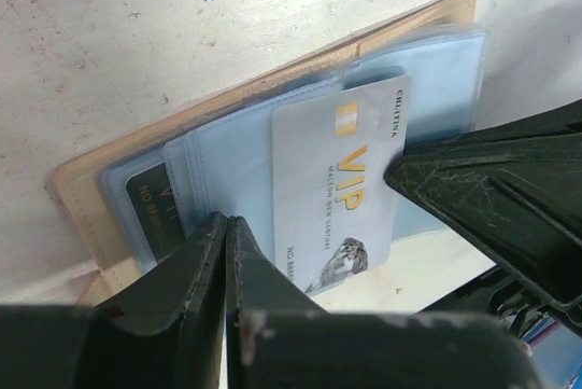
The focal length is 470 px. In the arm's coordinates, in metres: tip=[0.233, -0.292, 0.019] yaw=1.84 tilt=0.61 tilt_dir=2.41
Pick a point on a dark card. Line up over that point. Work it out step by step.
Dark card: pixel (151, 194)
Going straight down, the gripper lands at: (207, 202)
Error right in the image: about -0.022 m
Error up in the image: about 0.015 m
Image right, in the arm's axes = (cos(yaw), sin(yaw)) = (cos(1.84), sin(1.84)) = (-0.266, 0.964)
Image up, in the arm's axes = (-sin(yaw), cos(yaw)) = (-0.964, -0.266)
Move = error right * image right + error up * image up = -0.022 * (-0.266, 0.964) + 0.015 * (-0.964, -0.266) = (-0.009, -0.025) m
Target = tip + move = (0.233, -0.292) + (-0.009, -0.025) = (0.224, -0.317) m
Length of the move = sqrt((-0.009)^2 + (-0.025)^2) = 0.027 m
Lined up before the move (within 0.02 m)? 0.027 >= 0.02, so no
